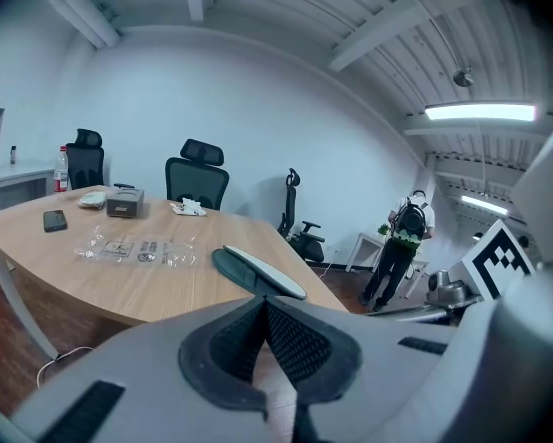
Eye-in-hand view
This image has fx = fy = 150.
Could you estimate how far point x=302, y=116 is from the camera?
approximately 5.3 feet

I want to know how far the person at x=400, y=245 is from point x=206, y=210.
approximately 6.4 feet

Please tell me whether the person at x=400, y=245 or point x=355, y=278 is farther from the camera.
point x=355, y=278

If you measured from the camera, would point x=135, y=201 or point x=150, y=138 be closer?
point x=135, y=201

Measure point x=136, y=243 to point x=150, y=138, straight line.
approximately 5.2 feet

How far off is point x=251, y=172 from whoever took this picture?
approximately 5.4 feet

